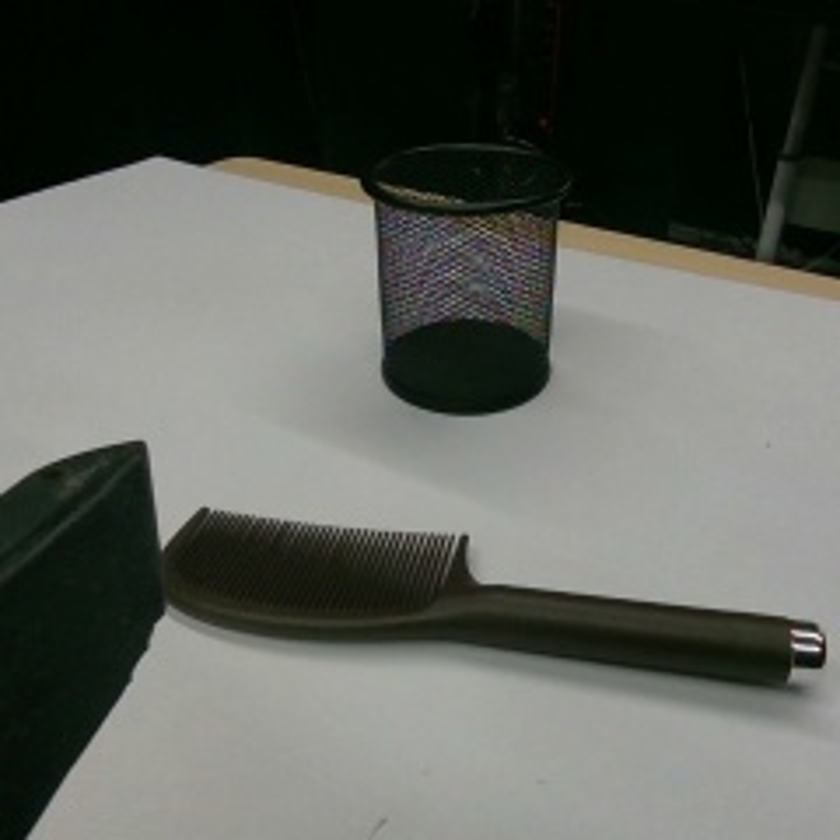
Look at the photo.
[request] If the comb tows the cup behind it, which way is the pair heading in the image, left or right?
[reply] left
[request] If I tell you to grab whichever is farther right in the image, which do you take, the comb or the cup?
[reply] the cup
